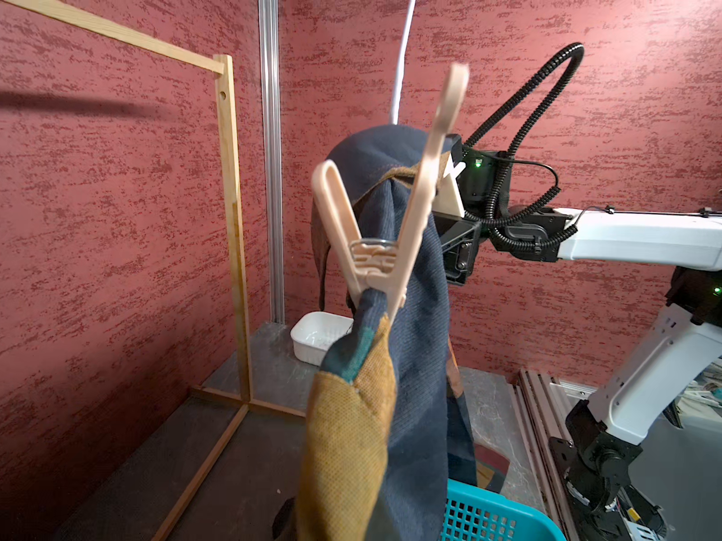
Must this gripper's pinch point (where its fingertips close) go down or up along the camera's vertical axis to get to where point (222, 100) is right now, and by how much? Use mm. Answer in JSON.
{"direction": "up", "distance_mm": 277}

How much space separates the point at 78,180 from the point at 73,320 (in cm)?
18.3

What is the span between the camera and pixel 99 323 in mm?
434

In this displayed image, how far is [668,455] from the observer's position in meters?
0.66

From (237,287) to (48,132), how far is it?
307 mm

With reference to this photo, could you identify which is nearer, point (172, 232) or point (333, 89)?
point (172, 232)

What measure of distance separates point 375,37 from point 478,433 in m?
0.85

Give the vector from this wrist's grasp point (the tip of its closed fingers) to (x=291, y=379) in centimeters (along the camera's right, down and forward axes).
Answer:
(-16.6, 20.2, 64.3)

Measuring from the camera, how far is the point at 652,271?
71.4cm

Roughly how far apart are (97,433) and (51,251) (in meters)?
0.29

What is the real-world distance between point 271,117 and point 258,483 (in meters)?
0.77

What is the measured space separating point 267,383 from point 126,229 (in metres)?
0.44

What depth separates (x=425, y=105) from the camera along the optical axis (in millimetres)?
714

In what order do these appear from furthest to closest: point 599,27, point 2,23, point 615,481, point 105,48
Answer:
point 599,27 > point 615,481 > point 105,48 > point 2,23

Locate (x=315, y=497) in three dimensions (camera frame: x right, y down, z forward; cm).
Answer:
(-1.0, 4.4, 6.3)

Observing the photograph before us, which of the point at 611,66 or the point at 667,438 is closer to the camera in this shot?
the point at 611,66

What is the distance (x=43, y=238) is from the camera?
0.35 metres

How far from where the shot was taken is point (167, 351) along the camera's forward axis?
22.62 inches

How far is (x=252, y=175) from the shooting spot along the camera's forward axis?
770 millimetres

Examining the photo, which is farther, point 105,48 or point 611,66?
point 611,66

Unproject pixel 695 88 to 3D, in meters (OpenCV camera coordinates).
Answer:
(0.611, -0.315, 0.604)

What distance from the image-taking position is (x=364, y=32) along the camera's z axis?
0.70m

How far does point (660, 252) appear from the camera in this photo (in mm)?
387

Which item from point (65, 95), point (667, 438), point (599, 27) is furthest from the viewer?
point (667, 438)

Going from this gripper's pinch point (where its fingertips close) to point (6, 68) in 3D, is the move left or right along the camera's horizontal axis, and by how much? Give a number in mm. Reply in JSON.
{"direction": "left", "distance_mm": 373}

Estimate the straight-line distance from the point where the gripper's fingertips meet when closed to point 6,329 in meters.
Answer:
0.48

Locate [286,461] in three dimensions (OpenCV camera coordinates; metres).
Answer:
(-0.139, 0.327, 0.549)
